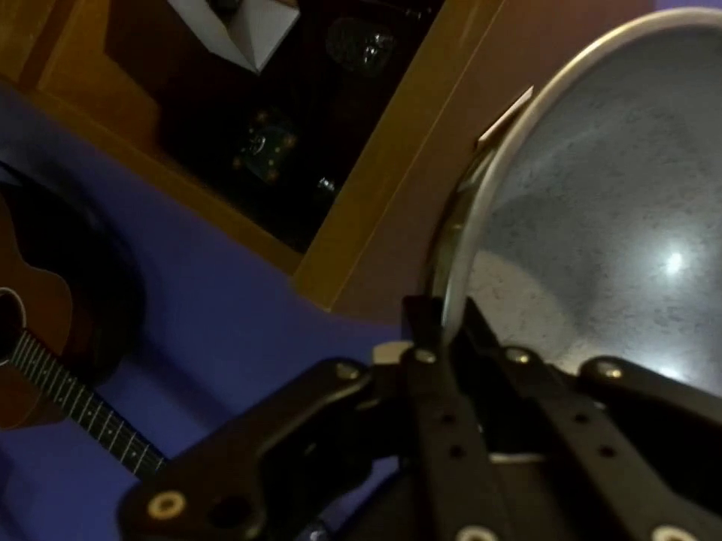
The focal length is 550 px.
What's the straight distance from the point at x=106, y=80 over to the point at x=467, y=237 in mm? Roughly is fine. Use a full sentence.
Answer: Measured in 3D, the distance from the point at x=106, y=80 to the point at x=467, y=237 is 515 mm.
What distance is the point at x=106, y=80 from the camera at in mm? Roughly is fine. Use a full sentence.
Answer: The distance from the camera to the point at x=106, y=80 is 540 mm.
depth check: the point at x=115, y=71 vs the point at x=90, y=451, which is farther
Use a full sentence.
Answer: Ranking the point at x=115, y=71 and the point at x=90, y=451 by depth, the farther comes out as the point at x=90, y=451.
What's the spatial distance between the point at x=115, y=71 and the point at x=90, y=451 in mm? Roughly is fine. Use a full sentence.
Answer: Taking depth into account, the point at x=115, y=71 and the point at x=90, y=451 are 669 mm apart.
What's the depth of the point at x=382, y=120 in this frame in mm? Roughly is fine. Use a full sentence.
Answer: In this image, the depth of the point at x=382, y=120 is roughly 318 mm.
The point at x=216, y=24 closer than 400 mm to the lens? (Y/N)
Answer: N.
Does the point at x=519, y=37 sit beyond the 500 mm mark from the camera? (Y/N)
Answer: N.
